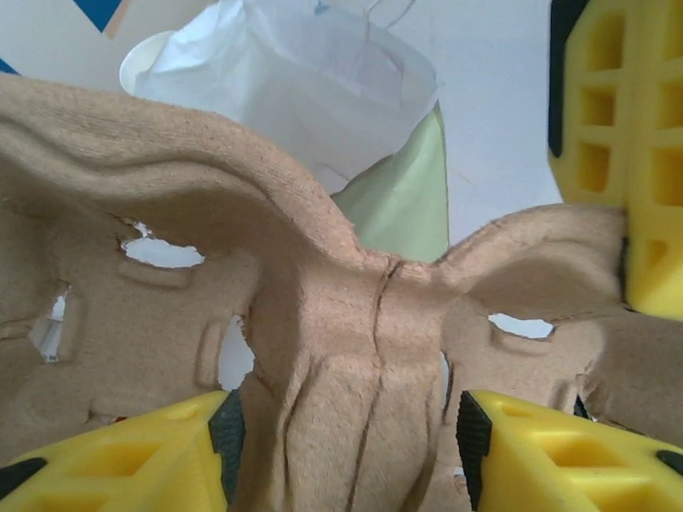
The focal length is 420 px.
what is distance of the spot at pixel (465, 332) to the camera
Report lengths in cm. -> 10.9 cm from the camera.
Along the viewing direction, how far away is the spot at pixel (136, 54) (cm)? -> 43.5 cm or so.
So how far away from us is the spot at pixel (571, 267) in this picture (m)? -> About 0.082 m from the camera.
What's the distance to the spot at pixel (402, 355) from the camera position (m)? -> The spot at pixel (402, 355) sits about 0.076 m away.
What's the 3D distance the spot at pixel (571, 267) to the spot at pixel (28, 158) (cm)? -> roughly 9.8 cm
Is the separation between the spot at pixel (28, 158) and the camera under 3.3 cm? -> Nope.
